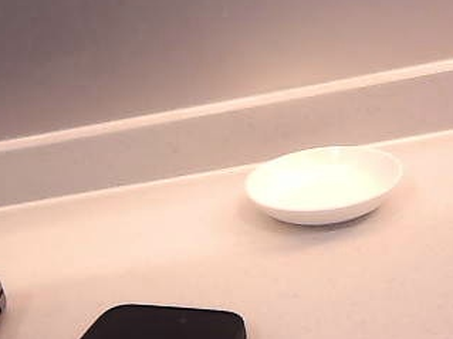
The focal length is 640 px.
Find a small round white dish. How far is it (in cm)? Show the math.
Location: (327, 185)
Edge pixels: (249, 195), (400, 176)
Size in pixels = sqrt((400 - 249)**2 + (195 - 176)**2) = 152 px
True size ~ 9.6 cm
Depth = focal length * true size / size in pixels = 640 * 9.6 / 152 = 40.4 cm
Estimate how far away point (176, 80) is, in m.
0.51
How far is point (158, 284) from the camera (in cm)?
37.7
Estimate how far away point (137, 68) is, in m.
0.50
